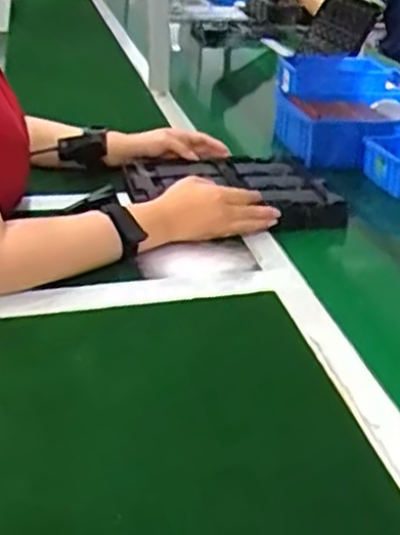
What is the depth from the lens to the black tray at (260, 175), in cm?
108.0
